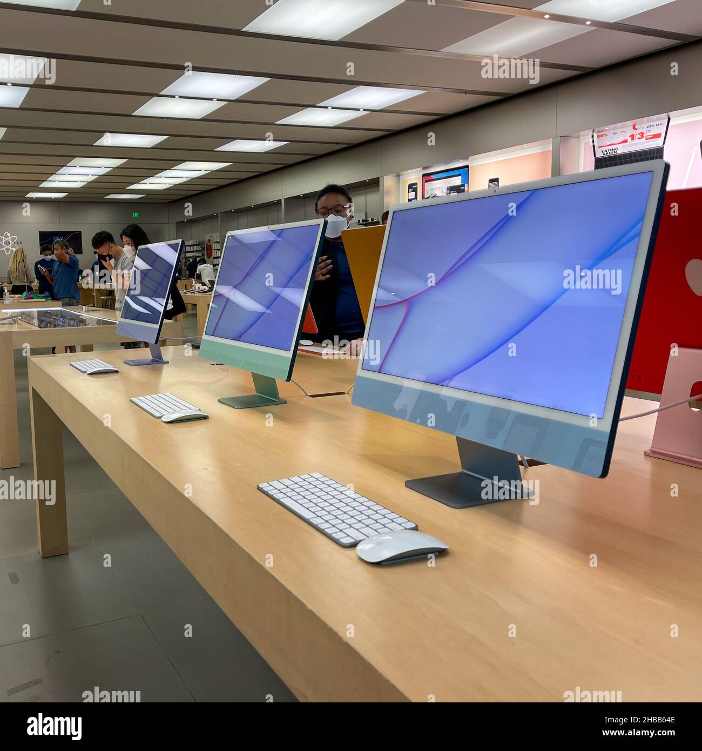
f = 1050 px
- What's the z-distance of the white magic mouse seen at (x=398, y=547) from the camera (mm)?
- 1207 mm
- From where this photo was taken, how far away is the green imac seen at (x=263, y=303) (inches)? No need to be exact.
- 79 in
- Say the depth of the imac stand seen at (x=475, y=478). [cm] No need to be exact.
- 145 cm
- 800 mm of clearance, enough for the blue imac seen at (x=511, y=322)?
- yes
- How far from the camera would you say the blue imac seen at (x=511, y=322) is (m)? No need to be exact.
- 1.34 m
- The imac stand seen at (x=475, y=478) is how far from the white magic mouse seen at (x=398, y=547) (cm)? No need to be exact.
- 28 cm
